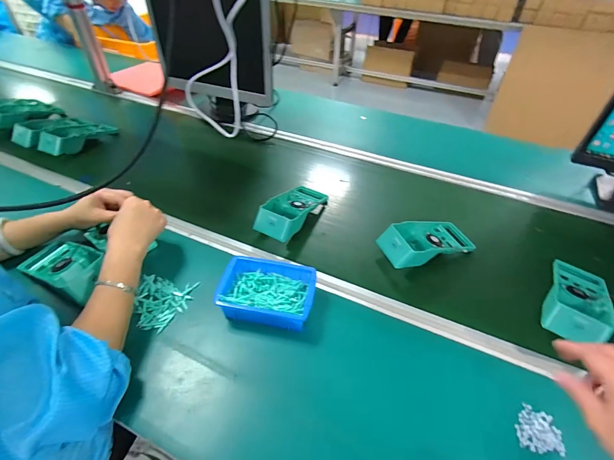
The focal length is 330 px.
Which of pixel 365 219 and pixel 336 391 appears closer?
pixel 336 391

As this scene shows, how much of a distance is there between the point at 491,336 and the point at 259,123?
820 mm

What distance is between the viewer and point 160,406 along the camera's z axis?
1.453ft

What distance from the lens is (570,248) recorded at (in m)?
0.697

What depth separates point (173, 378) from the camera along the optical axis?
0.464 metres

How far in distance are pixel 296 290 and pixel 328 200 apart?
0.946 feet

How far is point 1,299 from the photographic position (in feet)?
1.167

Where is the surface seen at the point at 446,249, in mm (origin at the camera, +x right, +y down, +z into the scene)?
(259, 37, 609)

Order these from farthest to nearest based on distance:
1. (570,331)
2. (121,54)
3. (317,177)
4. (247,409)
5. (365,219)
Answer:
(121,54)
(317,177)
(365,219)
(570,331)
(247,409)

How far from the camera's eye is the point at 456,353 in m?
0.493

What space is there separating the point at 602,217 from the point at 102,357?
100.7cm

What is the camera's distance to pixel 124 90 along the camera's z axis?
3.563 ft

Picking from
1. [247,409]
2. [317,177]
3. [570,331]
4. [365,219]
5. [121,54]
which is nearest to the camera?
[247,409]

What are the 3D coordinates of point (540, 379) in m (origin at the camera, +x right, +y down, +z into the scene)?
(0.325, 0.208, 0.455)

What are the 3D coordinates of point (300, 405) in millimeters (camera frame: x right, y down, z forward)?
(-10, 248, 462)

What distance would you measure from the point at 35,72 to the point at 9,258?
36.62 inches

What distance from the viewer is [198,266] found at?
0.596 meters

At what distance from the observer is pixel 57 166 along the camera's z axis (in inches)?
31.60

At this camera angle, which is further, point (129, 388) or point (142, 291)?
point (142, 291)

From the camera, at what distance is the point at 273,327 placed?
508mm

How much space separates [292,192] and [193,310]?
0.338 metres

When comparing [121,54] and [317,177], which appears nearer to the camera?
[317,177]

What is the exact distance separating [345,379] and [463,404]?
16.4 centimetres
